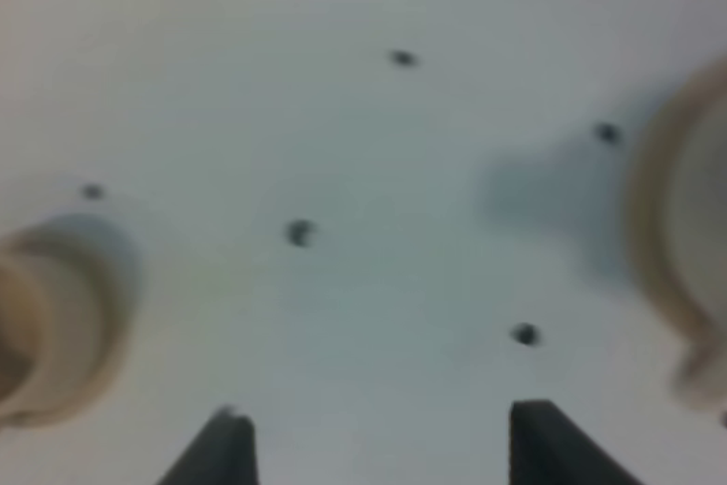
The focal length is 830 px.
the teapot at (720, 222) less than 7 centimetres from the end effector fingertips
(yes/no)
No
